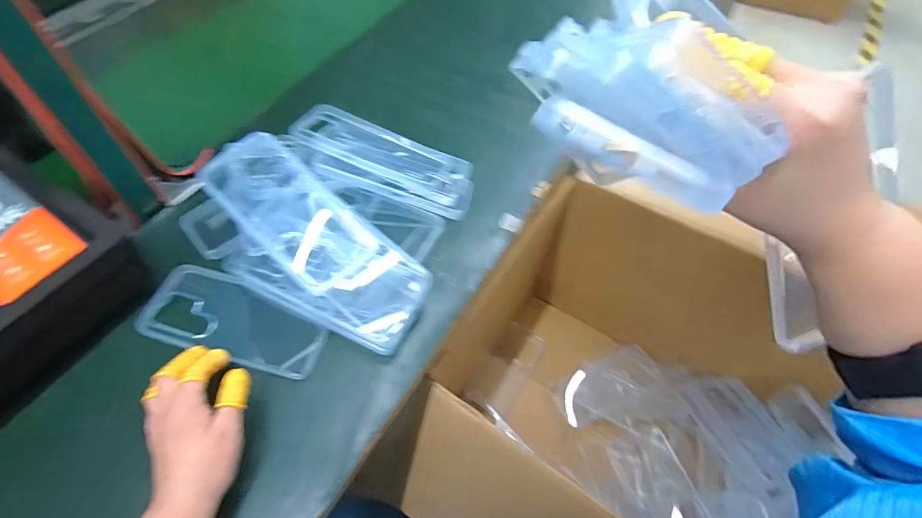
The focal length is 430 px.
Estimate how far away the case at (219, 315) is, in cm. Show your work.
Edge pixels: (152, 295), (321, 349)
Real span: about 17.4 cm
Span in the image = sqrt((321 - 152)^2 + (349 - 295)^2) = 177 px
Distance = focal length * real span / span in the image = 430 * 17.4 / 177 = 42.3 cm
